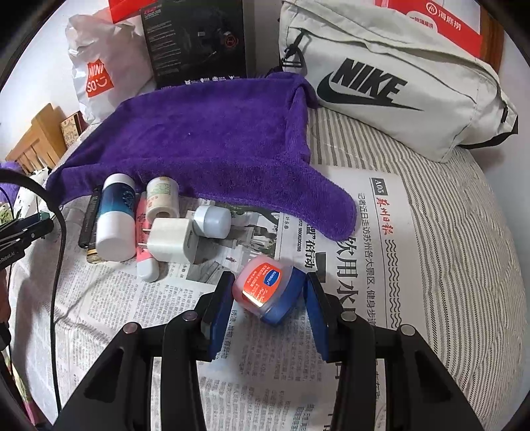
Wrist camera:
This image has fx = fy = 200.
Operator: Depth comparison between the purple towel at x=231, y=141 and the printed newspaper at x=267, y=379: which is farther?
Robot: purple towel
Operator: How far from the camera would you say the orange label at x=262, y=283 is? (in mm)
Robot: 102
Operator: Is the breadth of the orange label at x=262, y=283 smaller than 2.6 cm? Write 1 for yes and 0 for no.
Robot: 1
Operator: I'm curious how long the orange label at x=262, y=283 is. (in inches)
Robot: 0.9
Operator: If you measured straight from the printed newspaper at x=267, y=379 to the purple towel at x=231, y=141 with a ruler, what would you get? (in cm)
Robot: 21.8
